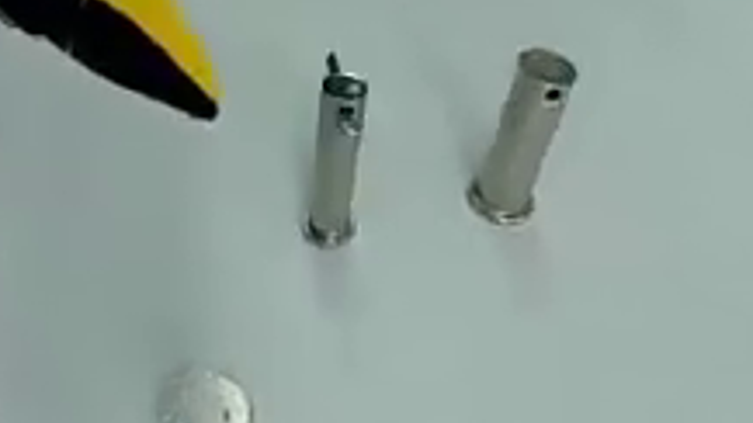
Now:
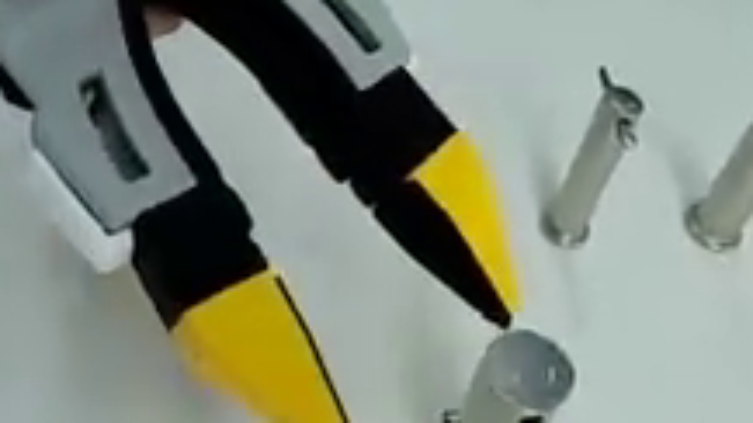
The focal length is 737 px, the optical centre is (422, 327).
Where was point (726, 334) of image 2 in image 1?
[517, 311]
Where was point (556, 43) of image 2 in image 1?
[335, 27]
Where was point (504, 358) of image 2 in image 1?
[180, 399]
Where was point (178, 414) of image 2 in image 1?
out of view
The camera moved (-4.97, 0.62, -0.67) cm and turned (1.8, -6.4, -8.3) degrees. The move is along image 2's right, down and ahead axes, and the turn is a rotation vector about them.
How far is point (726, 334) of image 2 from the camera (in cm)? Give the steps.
In image 1: (517, 311)
Lens distortion: too large to triangulate
Estimated depth ≈ 24.7 cm
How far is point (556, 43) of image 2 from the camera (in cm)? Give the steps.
In image 1: (335, 27)
Lens distortion: too large to triangulate
Estimated depth ≈ 33.4 cm
